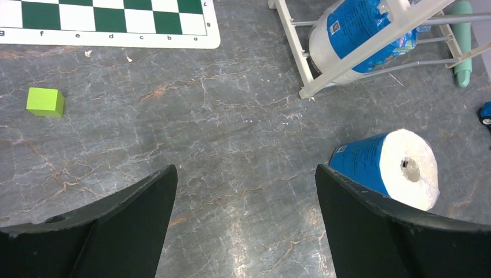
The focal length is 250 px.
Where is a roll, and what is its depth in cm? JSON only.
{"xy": [387, 161], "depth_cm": 31.4}
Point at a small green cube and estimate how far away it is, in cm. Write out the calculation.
Pixel: (45, 98)
Opposite edges: (44, 116), (46, 88)
Apparent size = √((46 - 44)² + (116 - 88)²) = 28 px
Physical size ≈ 3.0 cm
Depth = focal length × physical size / apparent size = 250 × 3.0 / 28 = 26.8 cm
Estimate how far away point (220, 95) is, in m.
0.365
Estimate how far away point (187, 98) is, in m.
0.346
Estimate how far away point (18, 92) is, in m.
0.277
